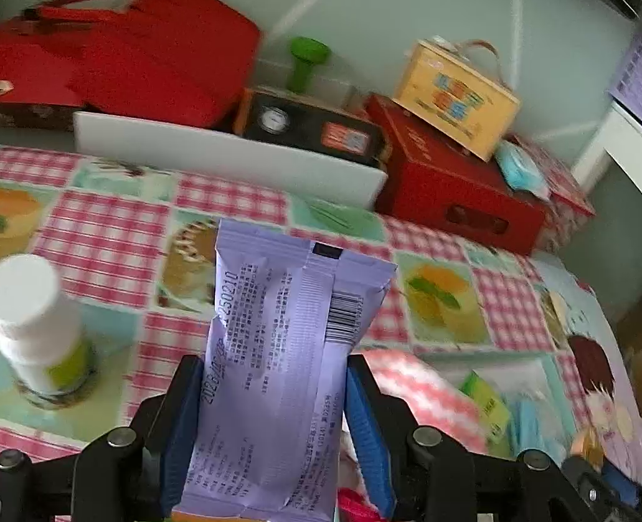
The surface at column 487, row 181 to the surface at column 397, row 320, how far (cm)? 36.4
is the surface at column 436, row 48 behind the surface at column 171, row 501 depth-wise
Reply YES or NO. YES.
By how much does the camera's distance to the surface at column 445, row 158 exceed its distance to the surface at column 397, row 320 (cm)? 21.5
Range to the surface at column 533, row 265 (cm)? 56.5
